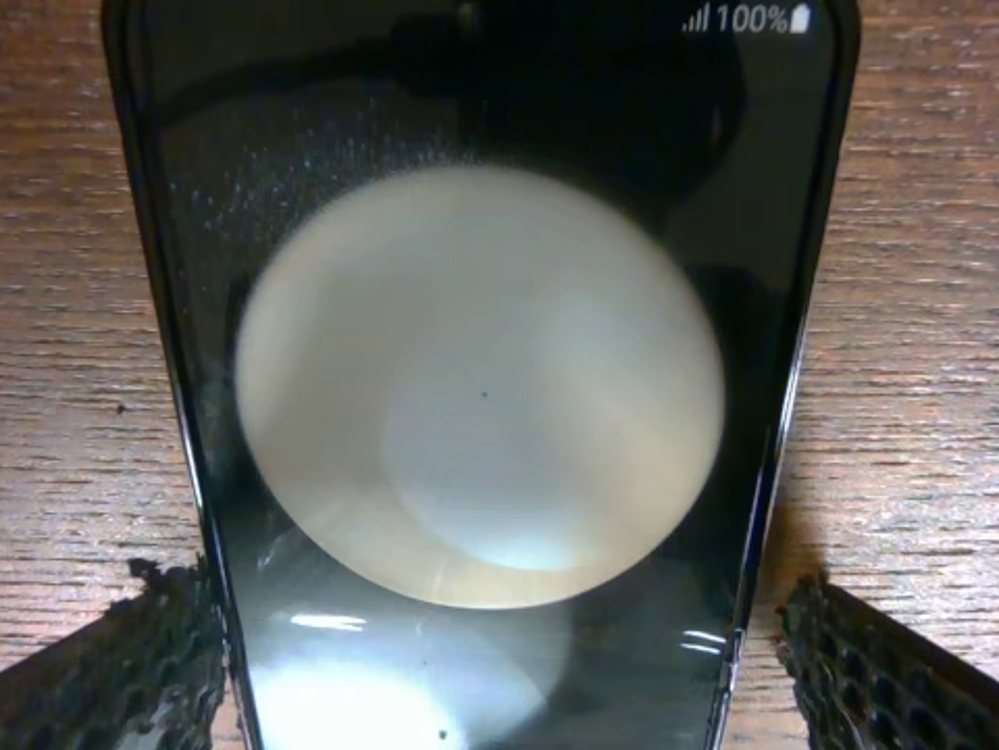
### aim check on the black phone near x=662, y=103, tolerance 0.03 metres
no

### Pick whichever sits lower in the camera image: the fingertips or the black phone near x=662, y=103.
the fingertips

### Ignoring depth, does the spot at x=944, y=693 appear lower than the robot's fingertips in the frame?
yes

